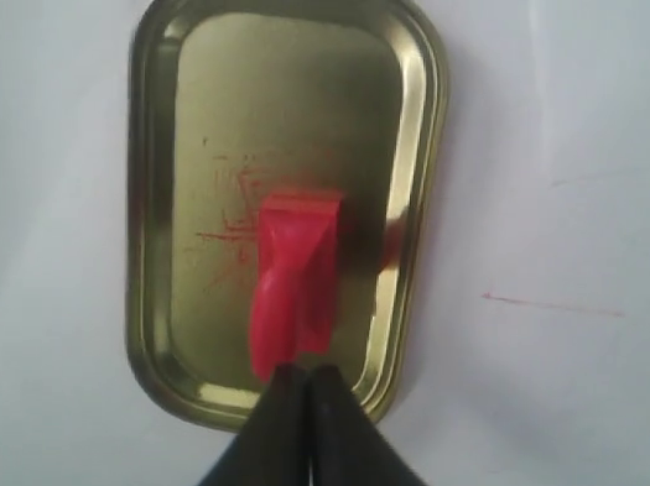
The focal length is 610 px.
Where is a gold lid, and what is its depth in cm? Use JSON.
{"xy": [170, 186], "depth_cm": 18.8}
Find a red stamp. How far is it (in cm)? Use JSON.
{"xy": [297, 278], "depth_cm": 14.4}
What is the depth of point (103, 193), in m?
0.194
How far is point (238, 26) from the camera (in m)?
0.174
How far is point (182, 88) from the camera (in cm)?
18.0
